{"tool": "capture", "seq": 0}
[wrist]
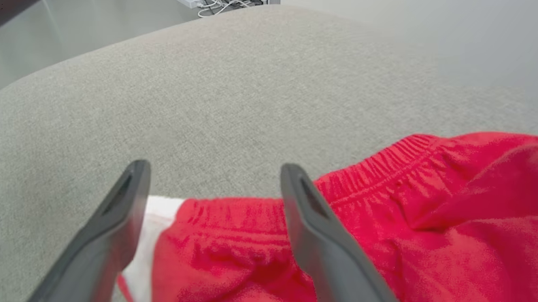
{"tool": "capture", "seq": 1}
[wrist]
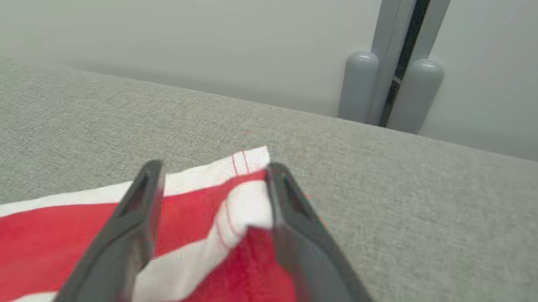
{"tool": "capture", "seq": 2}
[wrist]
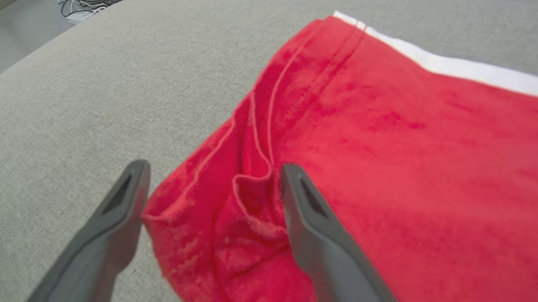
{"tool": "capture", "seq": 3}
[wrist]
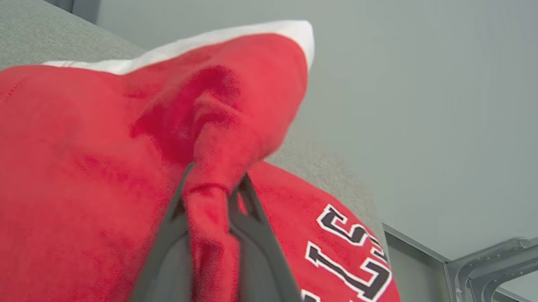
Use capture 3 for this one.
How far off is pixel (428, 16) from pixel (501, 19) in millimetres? 96
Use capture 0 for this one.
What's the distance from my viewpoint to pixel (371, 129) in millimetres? 269
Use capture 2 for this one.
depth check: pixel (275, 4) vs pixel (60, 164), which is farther pixel (275, 4)
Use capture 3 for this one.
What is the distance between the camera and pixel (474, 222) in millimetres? 854
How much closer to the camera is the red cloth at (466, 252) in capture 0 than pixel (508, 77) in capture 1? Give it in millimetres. 274
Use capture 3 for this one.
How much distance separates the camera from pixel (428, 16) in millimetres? 507
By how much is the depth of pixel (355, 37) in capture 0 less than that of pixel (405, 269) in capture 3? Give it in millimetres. 390
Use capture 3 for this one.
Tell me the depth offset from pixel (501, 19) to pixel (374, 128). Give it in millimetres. 160
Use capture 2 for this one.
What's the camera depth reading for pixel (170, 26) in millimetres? 379
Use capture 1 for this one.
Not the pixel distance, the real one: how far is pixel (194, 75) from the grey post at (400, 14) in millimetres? 307
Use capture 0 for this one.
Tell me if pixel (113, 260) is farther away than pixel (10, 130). no
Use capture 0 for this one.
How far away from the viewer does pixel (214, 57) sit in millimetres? 356
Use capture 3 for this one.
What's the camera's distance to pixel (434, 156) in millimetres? 706
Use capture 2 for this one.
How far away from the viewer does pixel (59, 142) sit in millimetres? 246
